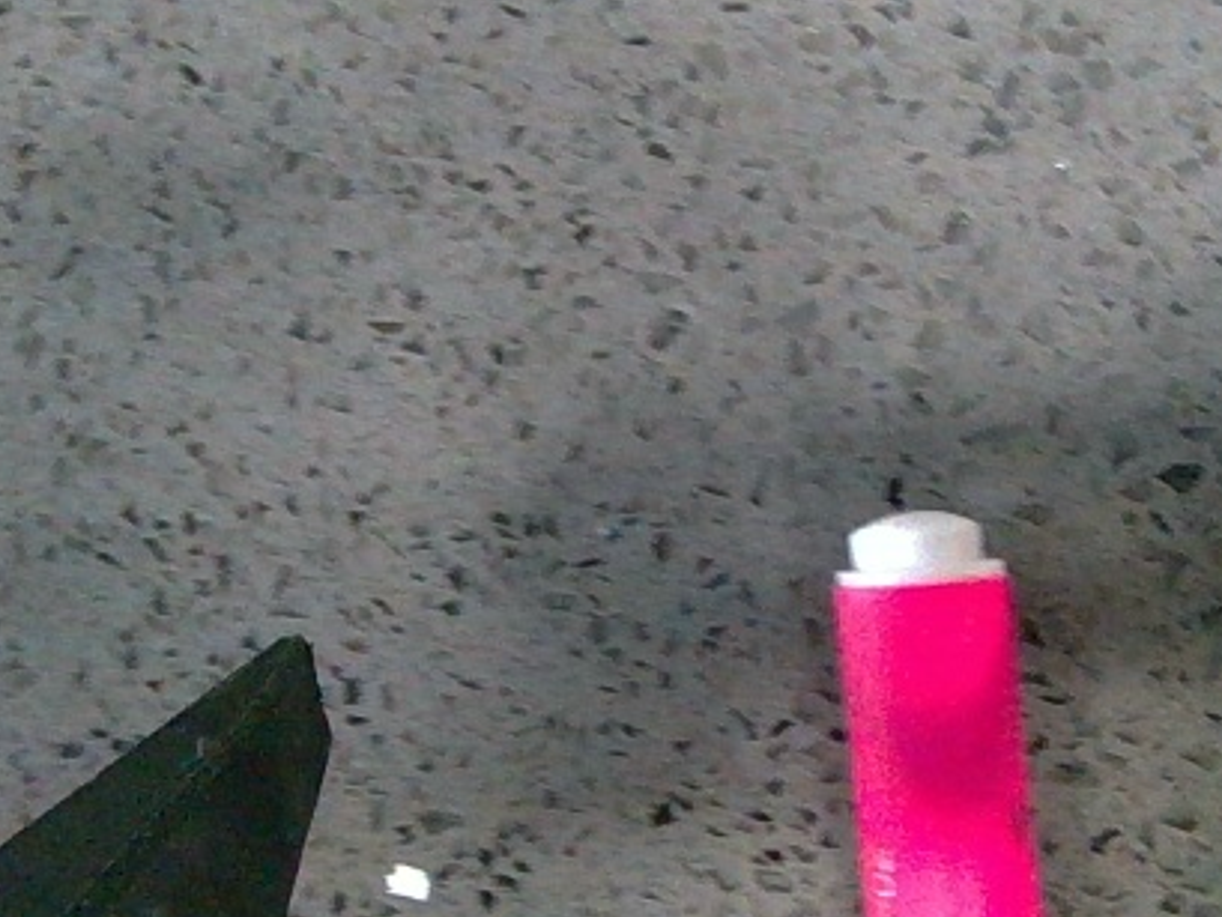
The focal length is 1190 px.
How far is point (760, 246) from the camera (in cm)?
11.9
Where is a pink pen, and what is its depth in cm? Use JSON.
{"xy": [927, 649], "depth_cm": 10.2}
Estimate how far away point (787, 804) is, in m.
0.113
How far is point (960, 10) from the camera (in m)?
0.119
